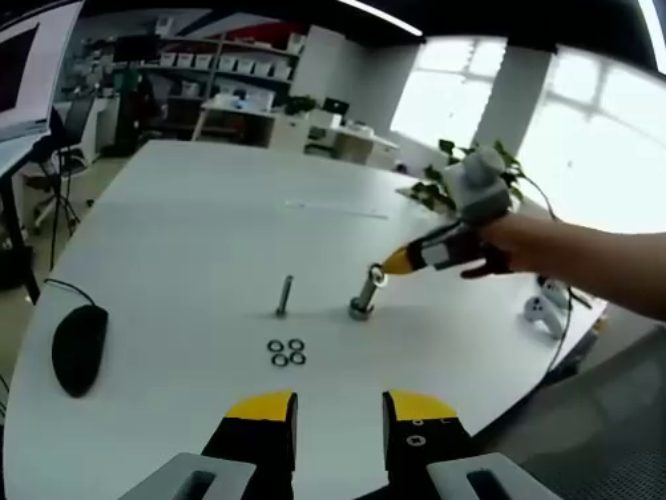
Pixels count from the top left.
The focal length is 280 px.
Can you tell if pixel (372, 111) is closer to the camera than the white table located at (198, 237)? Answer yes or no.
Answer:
no
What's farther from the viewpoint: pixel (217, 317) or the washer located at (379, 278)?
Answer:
the washer located at (379, 278)
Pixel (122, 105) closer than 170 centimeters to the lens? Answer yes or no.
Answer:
no
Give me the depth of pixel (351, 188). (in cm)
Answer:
93.9 centimeters
